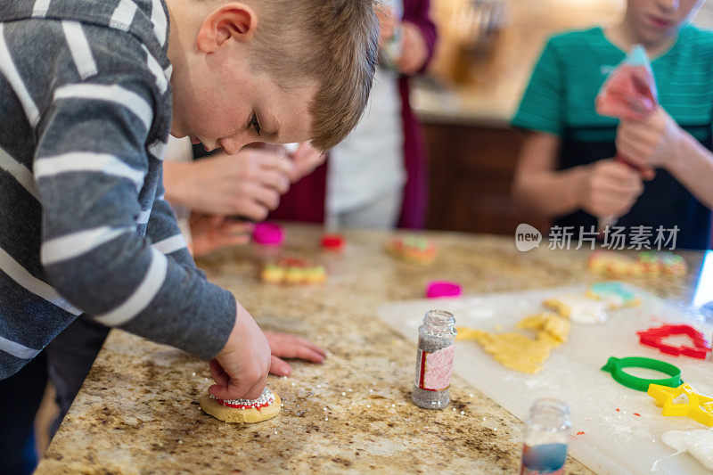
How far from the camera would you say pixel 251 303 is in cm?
108

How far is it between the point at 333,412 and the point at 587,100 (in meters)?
0.96

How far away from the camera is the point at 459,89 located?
3332mm

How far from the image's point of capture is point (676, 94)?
1.09 meters

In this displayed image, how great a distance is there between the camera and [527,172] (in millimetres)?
1575

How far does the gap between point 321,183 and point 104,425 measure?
1.10 meters

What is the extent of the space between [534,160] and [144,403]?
1.13 metres

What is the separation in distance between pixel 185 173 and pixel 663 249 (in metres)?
1.03

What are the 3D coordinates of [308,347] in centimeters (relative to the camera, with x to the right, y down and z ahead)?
(-7, 15, 89)

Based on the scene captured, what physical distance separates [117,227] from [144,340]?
376 mm

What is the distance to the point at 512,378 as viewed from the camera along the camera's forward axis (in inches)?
33.6

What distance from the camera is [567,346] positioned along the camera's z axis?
0.97m

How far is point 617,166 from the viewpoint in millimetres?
1175

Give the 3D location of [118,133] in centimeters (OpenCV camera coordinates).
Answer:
(-21, -9, 57)

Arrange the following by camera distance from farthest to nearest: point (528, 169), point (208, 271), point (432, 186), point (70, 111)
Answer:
point (432, 186) → point (528, 169) → point (208, 271) → point (70, 111)

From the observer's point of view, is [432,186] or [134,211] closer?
[134,211]

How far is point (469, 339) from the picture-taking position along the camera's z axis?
0.97 m

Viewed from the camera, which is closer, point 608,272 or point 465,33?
point 608,272

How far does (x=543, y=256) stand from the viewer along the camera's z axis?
1.49 metres

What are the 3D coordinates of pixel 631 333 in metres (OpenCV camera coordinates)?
(0.43, 0.15, 1.03)

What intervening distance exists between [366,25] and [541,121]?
0.89 meters

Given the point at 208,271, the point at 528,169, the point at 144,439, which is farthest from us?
the point at 528,169
